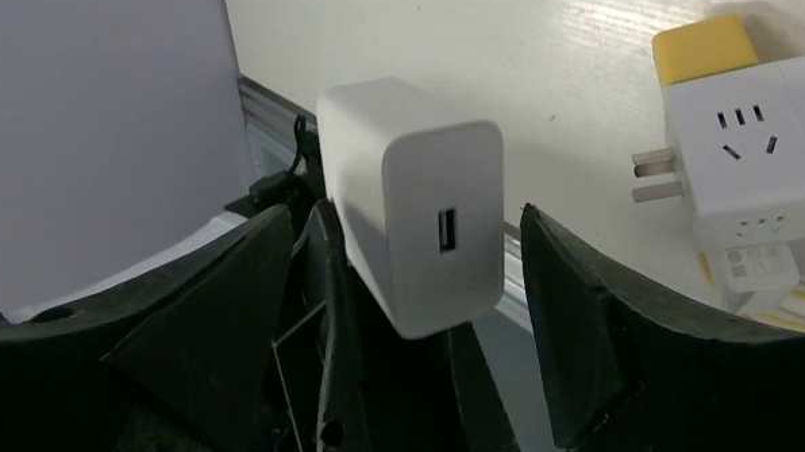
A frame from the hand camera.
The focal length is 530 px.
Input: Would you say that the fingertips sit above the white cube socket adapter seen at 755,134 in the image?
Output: No.
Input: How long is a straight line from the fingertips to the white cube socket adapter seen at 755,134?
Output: The white cube socket adapter seen at 755,134 is located 14.3 cm from the end effector's fingertips.
